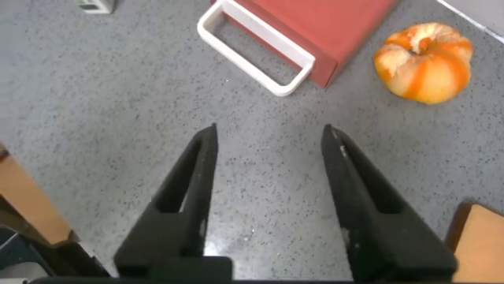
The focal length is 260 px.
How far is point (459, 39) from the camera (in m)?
0.295
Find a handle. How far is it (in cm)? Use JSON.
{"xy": [247, 22], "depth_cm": 31.7}
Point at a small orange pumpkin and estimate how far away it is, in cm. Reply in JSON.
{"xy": [422, 57], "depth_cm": 29.6}
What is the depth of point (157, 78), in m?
0.356
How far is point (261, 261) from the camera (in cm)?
30.0
